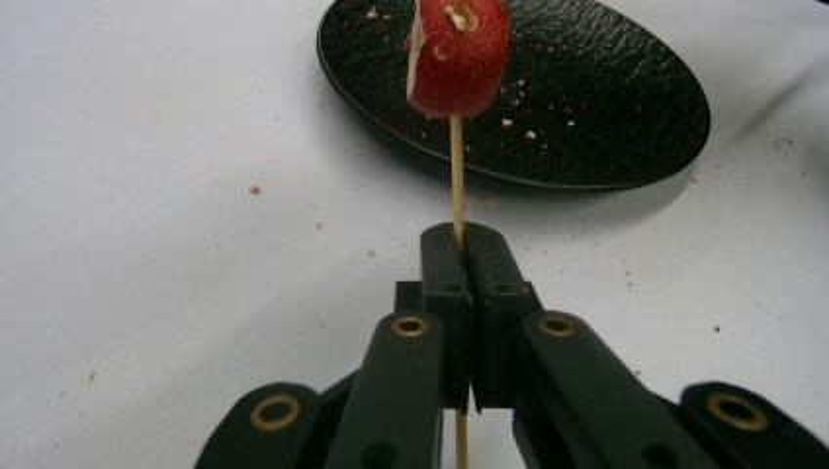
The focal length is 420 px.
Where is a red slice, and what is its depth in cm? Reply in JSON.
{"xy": [462, 26], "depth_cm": 8.2}
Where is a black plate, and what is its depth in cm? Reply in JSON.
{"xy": [603, 102], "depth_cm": 23.1}
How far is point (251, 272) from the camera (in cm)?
14.9
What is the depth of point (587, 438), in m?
0.046
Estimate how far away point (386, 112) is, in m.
0.185
